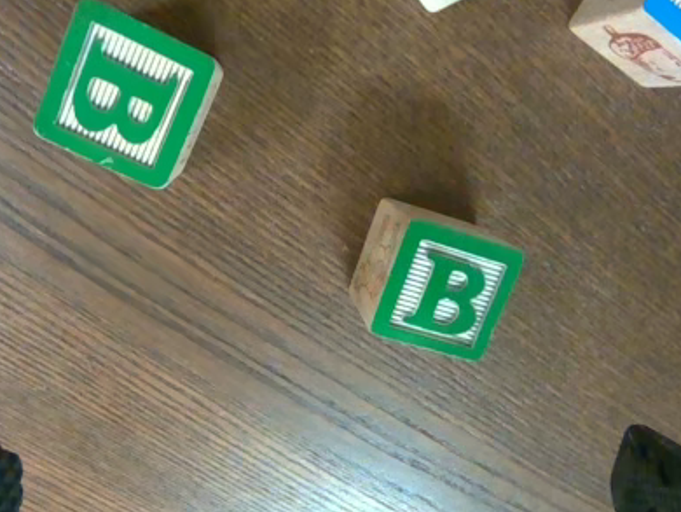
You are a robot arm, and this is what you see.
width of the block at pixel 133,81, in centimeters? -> 3.1 centimeters
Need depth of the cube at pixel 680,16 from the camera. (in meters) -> The camera is 0.121 meters from the cube at pixel 680,16.
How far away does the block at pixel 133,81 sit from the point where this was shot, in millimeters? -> Close to 117 millimeters.
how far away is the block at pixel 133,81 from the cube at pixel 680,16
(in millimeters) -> The distance is about 118 millimeters.
